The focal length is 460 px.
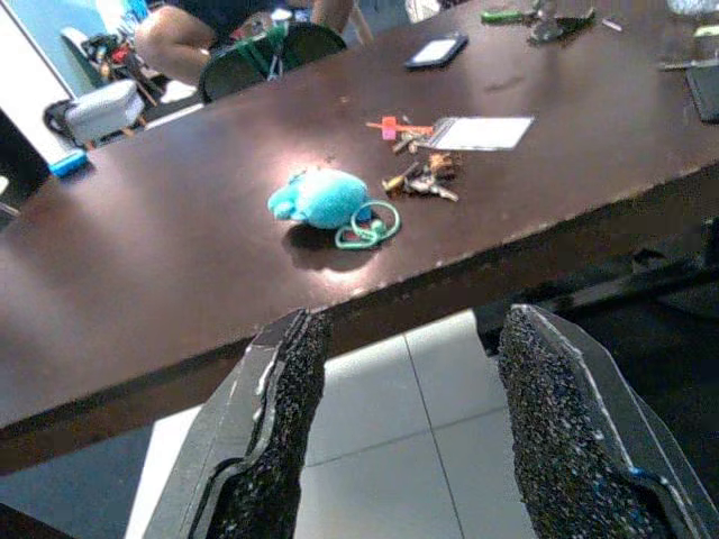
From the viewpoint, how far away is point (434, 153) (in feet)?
1.46

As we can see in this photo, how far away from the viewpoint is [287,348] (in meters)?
0.09

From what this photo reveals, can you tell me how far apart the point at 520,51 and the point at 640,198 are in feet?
1.11

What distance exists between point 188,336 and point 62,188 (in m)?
0.59

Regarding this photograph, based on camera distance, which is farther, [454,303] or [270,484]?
[454,303]

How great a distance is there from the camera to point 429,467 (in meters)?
0.89

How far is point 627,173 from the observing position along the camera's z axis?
1.095ft

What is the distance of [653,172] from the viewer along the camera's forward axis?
1.070 feet

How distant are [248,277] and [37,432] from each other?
196 mm

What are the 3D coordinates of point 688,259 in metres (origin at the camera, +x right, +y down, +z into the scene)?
(0.668, -0.019, 0.957)

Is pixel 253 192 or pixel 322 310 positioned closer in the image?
pixel 322 310

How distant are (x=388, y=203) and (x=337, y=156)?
0.13m

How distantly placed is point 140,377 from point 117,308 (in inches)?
4.15

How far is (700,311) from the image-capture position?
90.5cm

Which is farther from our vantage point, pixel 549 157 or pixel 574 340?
pixel 549 157

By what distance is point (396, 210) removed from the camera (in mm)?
394

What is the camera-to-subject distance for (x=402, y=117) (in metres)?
0.54

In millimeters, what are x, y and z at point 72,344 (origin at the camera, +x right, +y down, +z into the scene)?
(-250, 64, 392)

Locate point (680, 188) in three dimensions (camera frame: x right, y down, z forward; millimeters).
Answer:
(218, -56, 320)

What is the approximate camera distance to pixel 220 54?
3.543ft

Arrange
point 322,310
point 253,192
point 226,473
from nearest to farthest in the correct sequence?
1. point 226,473
2. point 322,310
3. point 253,192

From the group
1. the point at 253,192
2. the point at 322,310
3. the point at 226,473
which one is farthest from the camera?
the point at 253,192

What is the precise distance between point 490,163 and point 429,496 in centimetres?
68.5
